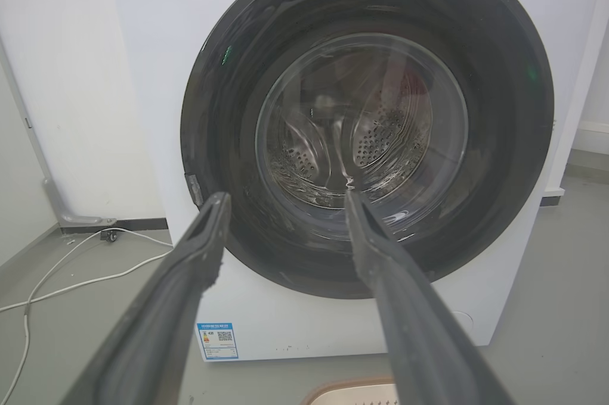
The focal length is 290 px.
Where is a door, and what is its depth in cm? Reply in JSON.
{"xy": [287, 196], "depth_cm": 49.7}
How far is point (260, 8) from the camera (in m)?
0.327
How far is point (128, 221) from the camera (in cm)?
115.2
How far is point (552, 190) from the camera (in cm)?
111.8
